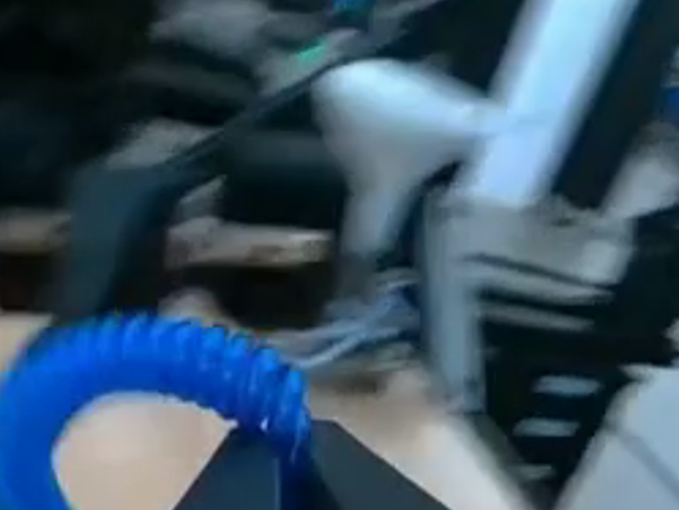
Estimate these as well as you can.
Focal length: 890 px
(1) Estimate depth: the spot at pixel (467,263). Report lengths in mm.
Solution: 588 mm
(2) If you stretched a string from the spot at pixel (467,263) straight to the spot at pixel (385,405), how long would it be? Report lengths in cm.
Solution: 12.1 cm
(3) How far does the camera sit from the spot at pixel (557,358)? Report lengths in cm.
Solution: 68.8 cm
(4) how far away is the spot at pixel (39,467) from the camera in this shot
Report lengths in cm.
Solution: 10.1 cm
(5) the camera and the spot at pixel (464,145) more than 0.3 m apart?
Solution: yes
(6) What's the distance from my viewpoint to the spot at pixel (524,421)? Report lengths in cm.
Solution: 69.9 cm
